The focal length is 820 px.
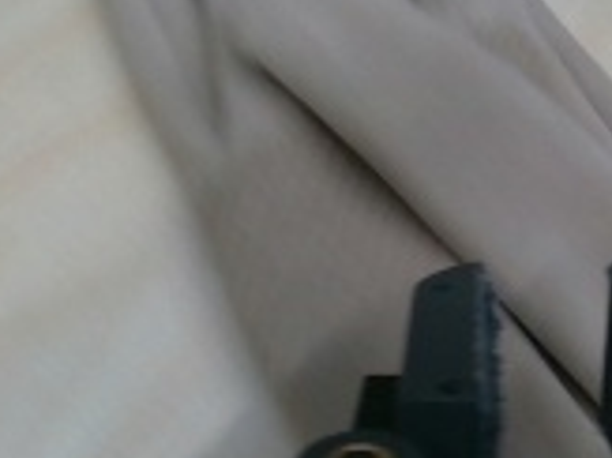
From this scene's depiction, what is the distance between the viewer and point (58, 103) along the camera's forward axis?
0.17 m

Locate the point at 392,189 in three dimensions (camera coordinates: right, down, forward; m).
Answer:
(0.016, -0.007, 0.145)

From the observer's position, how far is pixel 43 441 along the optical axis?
13.8 cm

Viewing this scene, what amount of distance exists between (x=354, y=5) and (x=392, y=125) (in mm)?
32

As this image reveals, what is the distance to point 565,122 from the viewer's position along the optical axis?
0.478 feet

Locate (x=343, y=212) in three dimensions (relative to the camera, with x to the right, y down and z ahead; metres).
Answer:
(0.007, -0.003, 0.142)

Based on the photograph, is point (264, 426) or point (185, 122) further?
point (185, 122)

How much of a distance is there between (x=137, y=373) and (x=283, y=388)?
0.03 metres

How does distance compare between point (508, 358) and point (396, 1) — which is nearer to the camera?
point (508, 358)

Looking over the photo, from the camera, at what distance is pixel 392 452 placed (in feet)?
0.23

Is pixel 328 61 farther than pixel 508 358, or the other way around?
pixel 328 61

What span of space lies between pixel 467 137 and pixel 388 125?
0.01 meters

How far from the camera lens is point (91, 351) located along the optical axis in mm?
145

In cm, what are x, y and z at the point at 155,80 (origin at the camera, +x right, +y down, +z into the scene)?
(-2.7, -2.8, 16.6)

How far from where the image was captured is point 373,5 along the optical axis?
0.531ft

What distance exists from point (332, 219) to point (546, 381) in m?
0.05

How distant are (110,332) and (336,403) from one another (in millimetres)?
45

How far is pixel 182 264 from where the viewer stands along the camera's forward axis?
0.495 ft

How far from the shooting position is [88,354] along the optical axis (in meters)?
0.14

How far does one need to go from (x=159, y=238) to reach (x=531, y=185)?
0.07 meters

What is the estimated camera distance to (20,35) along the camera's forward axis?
17.8 centimetres
